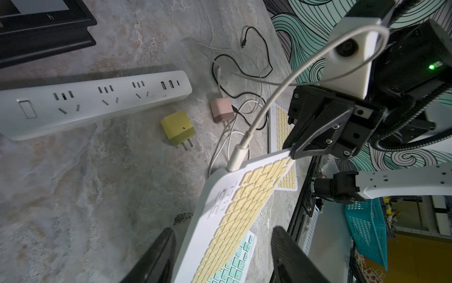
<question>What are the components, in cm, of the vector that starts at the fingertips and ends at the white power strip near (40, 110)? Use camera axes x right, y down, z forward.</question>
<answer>(-19.1, -8.4, 7.0)</answer>
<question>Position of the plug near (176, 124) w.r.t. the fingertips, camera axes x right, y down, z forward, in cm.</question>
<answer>(-7.6, -8.0, 16.4)</answer>
